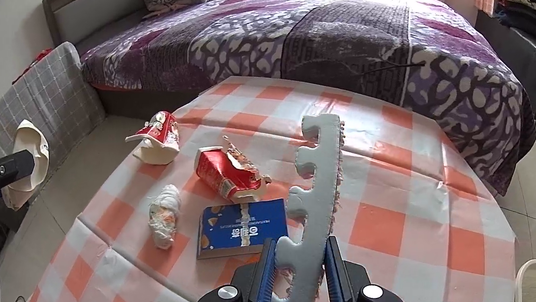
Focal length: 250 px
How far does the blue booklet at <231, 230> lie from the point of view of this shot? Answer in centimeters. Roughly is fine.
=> roughly 25 cm
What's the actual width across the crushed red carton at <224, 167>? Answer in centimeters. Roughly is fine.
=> roughly 5 cm
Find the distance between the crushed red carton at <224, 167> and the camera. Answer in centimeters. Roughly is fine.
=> roughly 28 cm
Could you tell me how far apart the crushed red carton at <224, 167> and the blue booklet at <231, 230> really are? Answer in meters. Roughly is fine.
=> roughly 0.08 m
